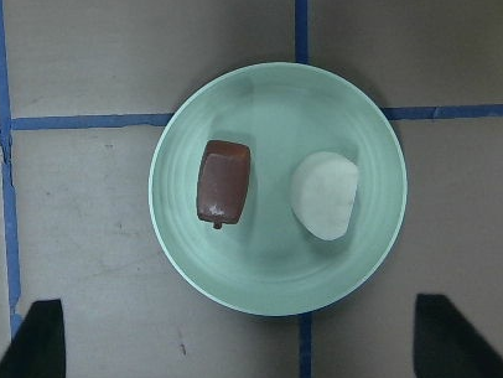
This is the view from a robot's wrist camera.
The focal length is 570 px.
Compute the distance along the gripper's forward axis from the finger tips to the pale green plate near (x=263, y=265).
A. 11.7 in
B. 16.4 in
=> A. 11.7 in
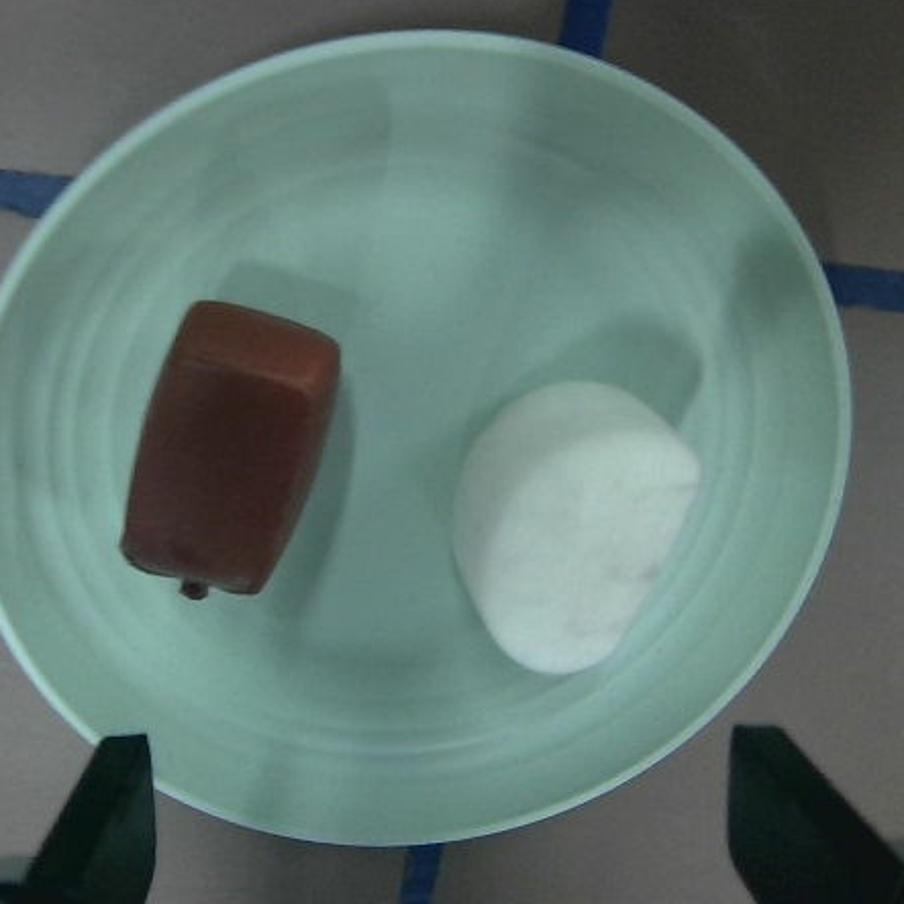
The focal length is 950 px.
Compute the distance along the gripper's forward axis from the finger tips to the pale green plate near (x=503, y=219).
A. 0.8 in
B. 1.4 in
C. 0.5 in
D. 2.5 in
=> D. 2.5 in
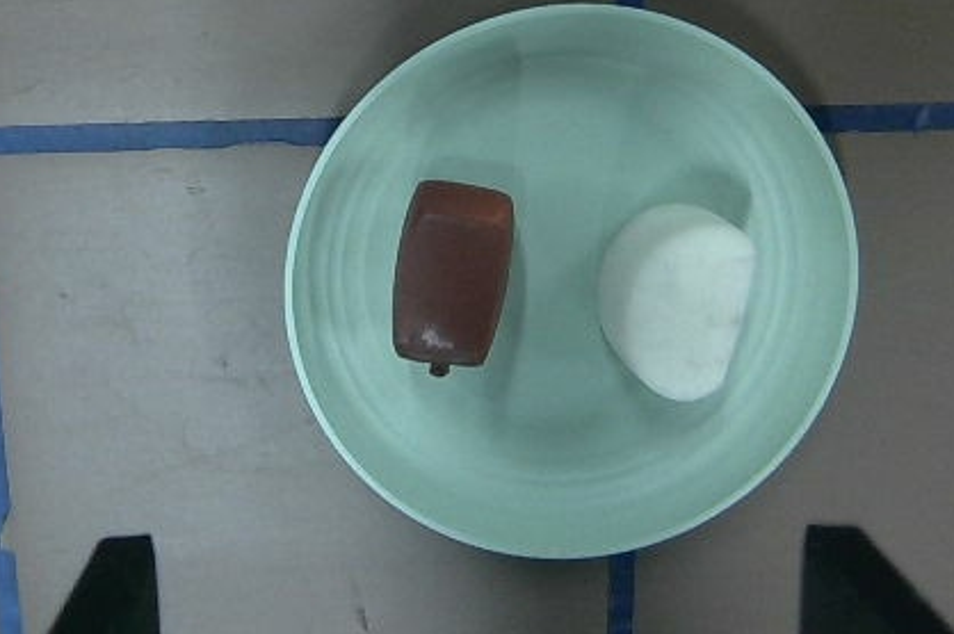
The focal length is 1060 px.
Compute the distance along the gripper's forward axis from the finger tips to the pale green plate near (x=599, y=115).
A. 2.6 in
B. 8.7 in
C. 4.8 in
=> B. 8.7 in
